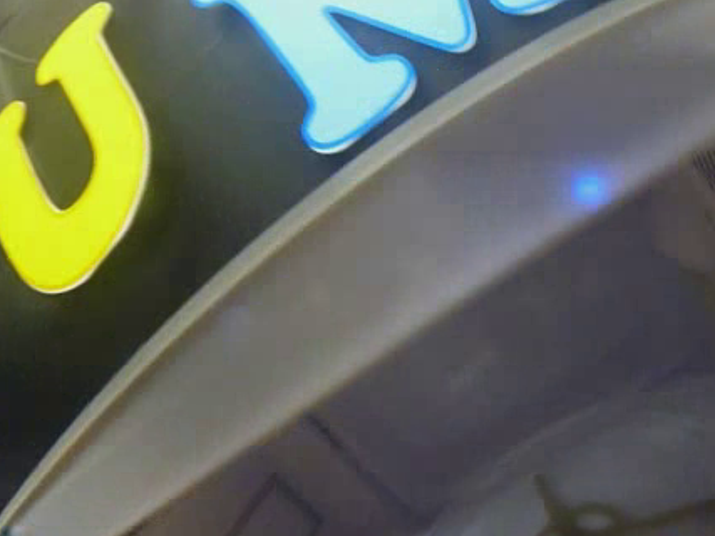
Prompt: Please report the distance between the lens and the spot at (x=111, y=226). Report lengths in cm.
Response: 51.6 cm

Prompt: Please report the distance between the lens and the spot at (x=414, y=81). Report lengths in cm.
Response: 42.6 cm

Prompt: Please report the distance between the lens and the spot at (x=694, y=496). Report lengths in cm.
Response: 19.4 cm

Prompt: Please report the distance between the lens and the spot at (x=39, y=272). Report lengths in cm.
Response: 54.6 cm

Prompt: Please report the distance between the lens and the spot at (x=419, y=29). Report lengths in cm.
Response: 41.8 cm

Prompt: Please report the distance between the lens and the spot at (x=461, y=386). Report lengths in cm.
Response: 34.3 cm

